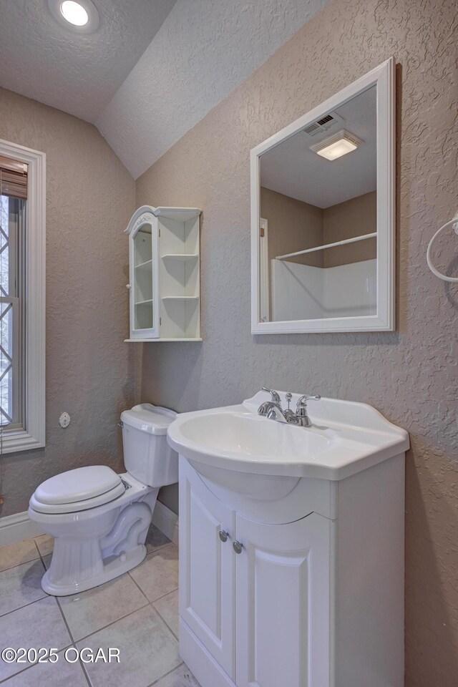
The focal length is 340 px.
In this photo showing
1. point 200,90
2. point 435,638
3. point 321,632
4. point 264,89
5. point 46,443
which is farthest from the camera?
point 46,443

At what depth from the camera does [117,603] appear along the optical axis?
1.47 meters

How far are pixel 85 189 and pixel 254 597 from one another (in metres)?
2.32

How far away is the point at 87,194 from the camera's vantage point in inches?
85.7

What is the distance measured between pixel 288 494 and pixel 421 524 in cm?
43

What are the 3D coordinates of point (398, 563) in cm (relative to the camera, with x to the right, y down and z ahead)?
(48, 62, 95)

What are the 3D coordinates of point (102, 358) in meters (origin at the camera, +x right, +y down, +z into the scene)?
(-0.84, 0.10, 2.23)

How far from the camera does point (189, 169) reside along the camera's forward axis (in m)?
1.83

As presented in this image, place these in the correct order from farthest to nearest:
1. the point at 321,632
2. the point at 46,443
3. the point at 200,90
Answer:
the point at 46,443 > the point at 200,90 > the point at 321,632

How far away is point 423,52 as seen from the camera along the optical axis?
0.92 meters

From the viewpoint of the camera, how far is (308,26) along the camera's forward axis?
120 cm

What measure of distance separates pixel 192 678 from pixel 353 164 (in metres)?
1.81

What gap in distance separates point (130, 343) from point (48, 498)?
1.12m

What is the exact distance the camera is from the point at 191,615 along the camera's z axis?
1150 millimetres

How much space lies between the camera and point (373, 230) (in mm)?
1037

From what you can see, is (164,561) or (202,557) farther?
(164,561)

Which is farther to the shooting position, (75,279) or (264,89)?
(75,279)

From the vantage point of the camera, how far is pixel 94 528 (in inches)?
60.7

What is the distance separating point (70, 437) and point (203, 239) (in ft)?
4.81

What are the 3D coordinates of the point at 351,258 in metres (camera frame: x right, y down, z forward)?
(0.40, -0.28, 1.11)

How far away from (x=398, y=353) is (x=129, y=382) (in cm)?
182

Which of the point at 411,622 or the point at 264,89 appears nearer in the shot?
the point at 411,622

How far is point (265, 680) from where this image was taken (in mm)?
896
